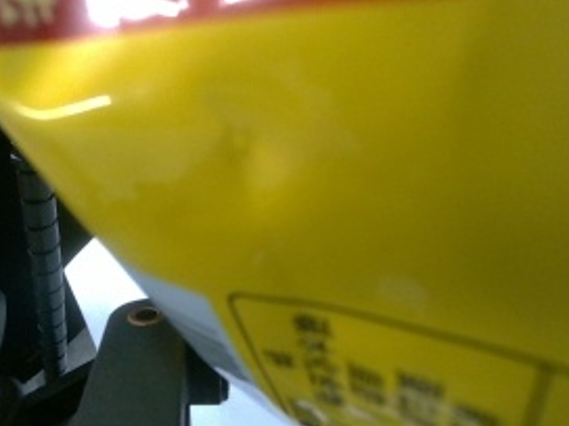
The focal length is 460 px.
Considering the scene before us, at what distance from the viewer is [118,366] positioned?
7.9 centimetres

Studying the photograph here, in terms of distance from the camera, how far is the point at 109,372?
3.03 inches

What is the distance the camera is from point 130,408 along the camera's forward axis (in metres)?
0.07

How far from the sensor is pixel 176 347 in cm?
8.5

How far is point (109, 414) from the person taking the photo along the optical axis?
0.07m

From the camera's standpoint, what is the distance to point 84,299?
37.3 centimetres
